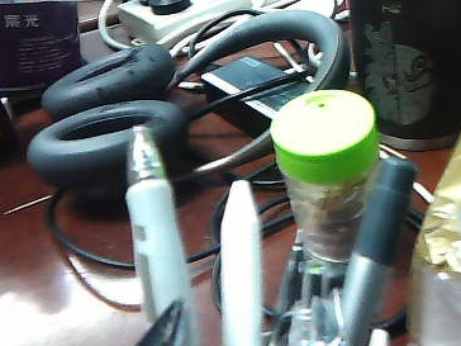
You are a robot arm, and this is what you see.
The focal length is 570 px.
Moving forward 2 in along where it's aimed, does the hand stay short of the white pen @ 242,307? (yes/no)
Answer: no
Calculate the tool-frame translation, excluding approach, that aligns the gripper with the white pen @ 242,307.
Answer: left by 0.2 in / down by 1.5 in
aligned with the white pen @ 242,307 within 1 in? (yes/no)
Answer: no
